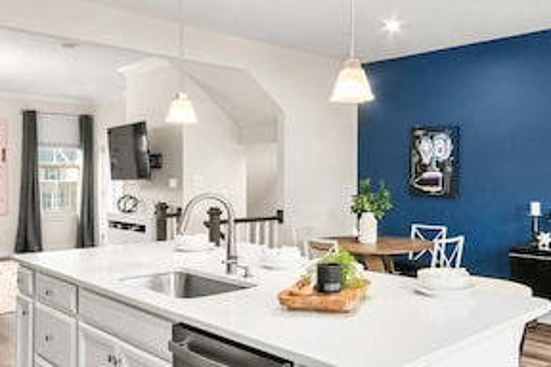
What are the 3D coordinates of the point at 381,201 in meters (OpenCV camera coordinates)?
(0.99, 0.16, 5.25)

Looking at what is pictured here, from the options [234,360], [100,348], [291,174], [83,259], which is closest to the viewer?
[234,360]

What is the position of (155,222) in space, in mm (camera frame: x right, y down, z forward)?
(-1322, 440, 6952)

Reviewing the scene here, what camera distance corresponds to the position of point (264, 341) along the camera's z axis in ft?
5.71

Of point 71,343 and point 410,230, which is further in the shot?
point 410,230

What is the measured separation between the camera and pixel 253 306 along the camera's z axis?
2.18 metres

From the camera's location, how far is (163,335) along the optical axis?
223cm

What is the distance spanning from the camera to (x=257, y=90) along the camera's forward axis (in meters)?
6.05

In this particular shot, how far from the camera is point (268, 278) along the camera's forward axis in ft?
8.98

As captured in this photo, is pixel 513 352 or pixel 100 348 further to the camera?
pixel 100 348

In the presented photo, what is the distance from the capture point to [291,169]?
6.18 metres

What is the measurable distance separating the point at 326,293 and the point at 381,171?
462 centimetres

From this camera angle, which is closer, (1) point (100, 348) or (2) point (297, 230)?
(1) point (100, 348)

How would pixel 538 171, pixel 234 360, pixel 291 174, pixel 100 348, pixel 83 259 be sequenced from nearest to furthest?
pixel 234 360
pixel 100 348
pixel 83 259
pixel 538 171
pixel 291 174

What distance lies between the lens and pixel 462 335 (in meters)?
1.69

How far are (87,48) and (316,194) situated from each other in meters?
2.87

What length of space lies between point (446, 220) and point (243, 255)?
3100 millimetres

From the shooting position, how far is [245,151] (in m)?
7.28

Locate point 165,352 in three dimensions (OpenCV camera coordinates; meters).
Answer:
(-0.38, 0.61, 2.22)

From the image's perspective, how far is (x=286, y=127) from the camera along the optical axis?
20.2 ft

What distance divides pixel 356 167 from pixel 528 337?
2.90 meters

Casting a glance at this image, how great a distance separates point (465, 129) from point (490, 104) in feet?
1.22

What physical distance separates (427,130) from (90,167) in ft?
21.9
